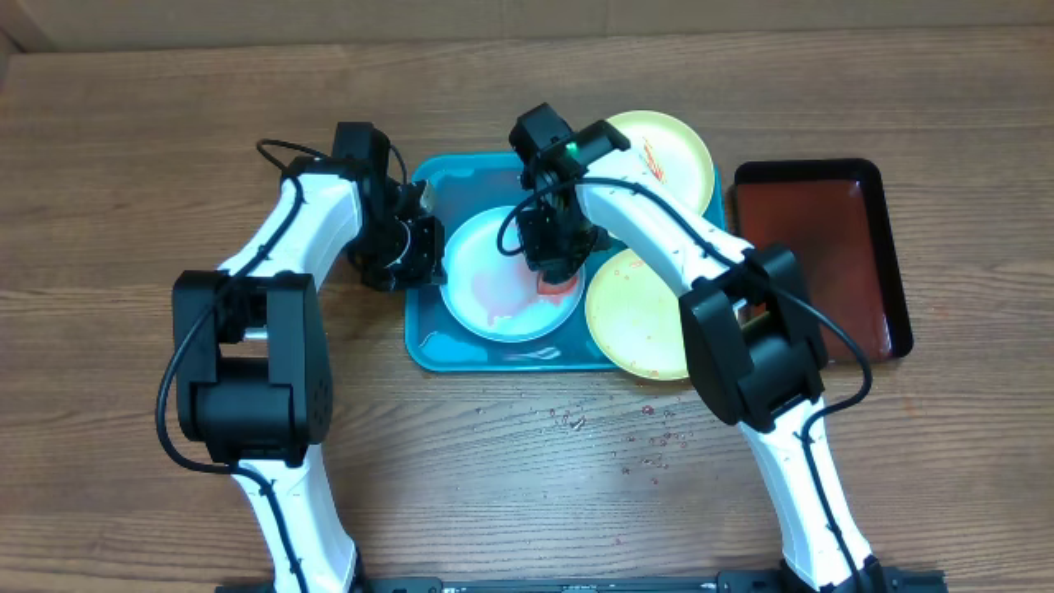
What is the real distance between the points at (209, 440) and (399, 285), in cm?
36.4
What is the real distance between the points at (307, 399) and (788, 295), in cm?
35.4
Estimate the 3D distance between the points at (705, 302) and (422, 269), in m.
0.384
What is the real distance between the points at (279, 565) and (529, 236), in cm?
42.6
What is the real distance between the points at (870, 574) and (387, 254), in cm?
55.9
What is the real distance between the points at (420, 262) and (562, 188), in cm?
21.4
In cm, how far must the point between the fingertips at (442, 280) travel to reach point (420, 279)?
8.6
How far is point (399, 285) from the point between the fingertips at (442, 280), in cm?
8.7
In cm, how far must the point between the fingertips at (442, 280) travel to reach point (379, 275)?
10.4
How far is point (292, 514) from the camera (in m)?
0.590
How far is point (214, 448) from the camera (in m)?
0.535
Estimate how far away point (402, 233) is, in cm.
82.1
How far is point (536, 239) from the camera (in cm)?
85.6
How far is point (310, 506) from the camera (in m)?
0.597
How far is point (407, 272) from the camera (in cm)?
84.4
